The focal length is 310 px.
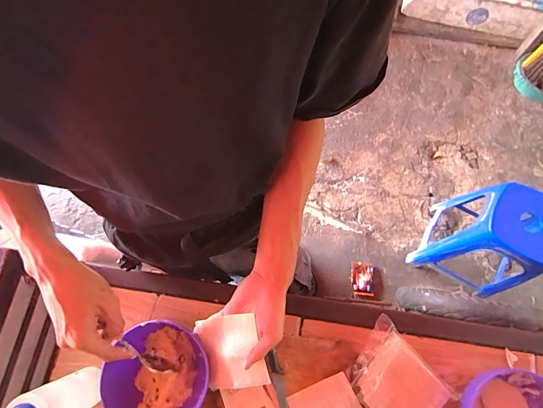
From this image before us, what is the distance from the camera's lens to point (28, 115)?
0.709 ft

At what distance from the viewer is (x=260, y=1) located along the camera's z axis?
19.7 cm

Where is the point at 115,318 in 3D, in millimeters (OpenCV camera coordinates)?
(-203, 149, 405)

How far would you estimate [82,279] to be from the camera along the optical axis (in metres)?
0.38

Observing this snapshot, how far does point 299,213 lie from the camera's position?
1.411ft

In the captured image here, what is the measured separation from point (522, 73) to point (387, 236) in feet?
3.88

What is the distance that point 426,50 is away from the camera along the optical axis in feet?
5.83

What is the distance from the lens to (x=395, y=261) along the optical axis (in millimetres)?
1403

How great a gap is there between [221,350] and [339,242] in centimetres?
105.3

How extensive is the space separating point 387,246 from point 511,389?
0.95m

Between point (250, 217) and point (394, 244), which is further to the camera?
point (394, 244)

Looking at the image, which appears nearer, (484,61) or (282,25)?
(282,25)

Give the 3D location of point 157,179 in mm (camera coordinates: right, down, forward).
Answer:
(-110, -24, 300)

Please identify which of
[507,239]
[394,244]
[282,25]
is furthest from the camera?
[394,244]

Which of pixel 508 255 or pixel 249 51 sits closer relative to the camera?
pixel 249 51

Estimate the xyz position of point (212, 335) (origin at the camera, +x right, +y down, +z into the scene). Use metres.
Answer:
(-0.090, 0.201, 0.474)

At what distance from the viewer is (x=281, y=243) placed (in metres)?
0.43

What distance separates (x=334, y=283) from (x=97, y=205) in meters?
1.18

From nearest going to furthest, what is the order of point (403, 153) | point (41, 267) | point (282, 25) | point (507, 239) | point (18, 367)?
point (282, 25)
point (41, 267)
point (18, 367)
point (507, 239)
point (403, 153)

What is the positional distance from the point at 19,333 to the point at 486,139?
1938mm

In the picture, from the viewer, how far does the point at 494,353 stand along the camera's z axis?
21.03 inches

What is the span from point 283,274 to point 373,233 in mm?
1120

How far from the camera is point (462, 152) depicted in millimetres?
1597
